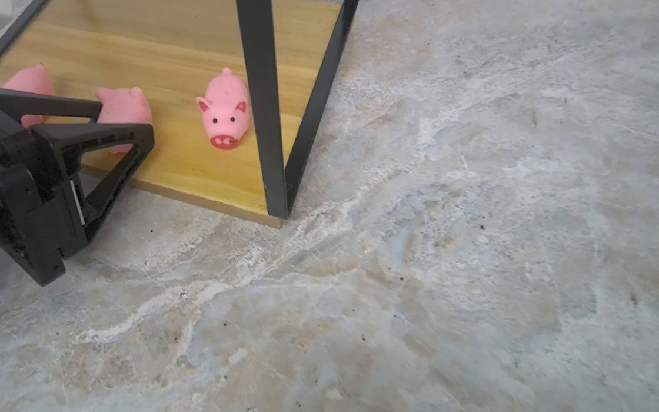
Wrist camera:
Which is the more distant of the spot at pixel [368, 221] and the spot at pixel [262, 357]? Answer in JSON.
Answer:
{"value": "spot at pixel [368, 221]"}
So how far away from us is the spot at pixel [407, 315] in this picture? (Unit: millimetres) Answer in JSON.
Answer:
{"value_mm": 227}
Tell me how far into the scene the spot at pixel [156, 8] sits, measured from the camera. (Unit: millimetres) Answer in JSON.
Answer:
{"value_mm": 336}
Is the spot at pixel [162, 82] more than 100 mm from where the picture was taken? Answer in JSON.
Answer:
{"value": true}
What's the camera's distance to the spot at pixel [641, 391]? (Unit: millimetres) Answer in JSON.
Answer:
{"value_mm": 218}
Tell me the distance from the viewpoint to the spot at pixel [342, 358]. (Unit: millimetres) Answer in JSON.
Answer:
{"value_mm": 212}
